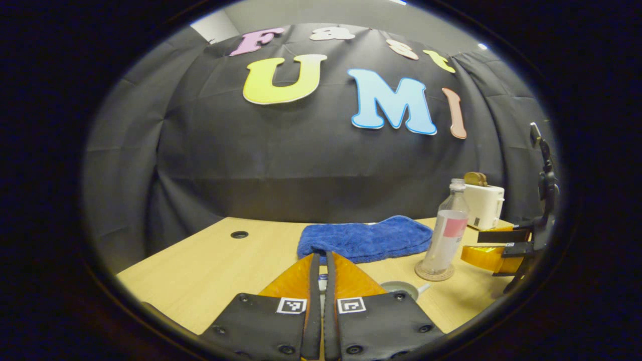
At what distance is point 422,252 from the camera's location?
1.036ft

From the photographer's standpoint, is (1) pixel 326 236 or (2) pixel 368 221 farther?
(2) pixel 368 221

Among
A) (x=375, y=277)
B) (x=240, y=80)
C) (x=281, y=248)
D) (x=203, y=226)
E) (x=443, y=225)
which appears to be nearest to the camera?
(x=443, y=225)

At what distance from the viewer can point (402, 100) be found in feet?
1.701

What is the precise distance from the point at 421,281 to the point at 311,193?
45.8 cm

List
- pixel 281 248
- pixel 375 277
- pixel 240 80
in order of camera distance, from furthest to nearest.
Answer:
pixel 240 80 → pixel 281 248 → pixel 375 277

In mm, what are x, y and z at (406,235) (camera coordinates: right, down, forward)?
(229, 153, 371)

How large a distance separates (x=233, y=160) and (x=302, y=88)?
408mm

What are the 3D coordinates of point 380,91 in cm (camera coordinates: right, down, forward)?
(24.2, -44.2, 52.0)

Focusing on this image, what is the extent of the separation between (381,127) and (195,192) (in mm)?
822

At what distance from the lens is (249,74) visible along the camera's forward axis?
49.1cm

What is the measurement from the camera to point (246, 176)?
1.819ft

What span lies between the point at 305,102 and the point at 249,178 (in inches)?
15.49

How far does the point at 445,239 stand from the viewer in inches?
8.01

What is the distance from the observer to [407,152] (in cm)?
54.1

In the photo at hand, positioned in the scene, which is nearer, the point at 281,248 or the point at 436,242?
the point at 436,242

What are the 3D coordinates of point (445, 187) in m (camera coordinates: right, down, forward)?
(0.541, 0.007, 0.552)

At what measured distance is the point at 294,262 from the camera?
320 mm

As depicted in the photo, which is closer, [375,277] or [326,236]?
[375,277]

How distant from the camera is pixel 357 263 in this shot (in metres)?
0.316

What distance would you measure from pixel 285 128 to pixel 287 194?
0.275 meters

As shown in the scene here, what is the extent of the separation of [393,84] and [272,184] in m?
0.696

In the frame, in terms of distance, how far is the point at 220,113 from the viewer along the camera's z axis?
505 millimetres
